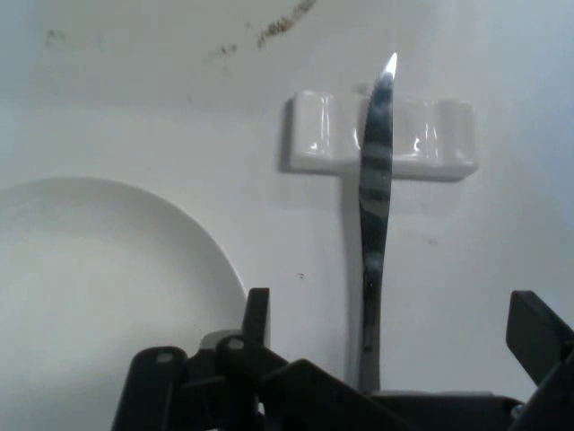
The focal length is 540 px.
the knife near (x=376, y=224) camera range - 11.8 inches.
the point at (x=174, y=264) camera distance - 11.3 inches.
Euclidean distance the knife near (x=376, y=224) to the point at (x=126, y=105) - 6.1 inches.
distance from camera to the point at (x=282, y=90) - 12.5 inches.
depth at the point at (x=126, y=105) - 12.1 inches.
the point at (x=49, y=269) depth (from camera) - 11.2 inches.
